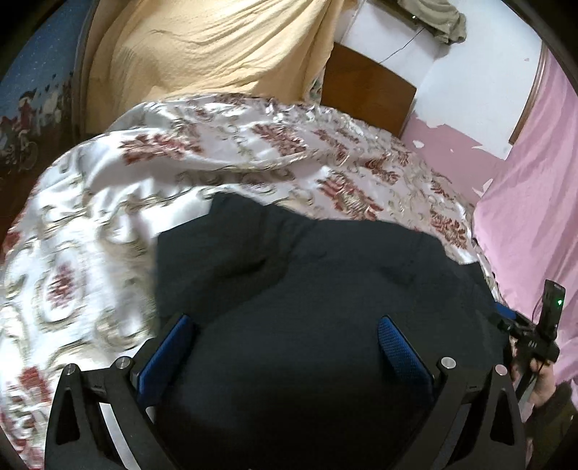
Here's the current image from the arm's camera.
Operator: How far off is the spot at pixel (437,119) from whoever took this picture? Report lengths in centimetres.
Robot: The camera is 104 cm from the spot at pixel (437,119).
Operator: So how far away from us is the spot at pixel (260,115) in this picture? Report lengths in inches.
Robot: 20 in.
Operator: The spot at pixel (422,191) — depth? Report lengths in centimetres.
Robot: The depth is 69 cm.
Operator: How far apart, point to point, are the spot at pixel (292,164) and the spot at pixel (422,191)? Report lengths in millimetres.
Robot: I'd say 579 mm.
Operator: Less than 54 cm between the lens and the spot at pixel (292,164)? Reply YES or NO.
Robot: YES.
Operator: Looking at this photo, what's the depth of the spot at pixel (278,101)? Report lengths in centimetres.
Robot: Somewhere near 88 cm.
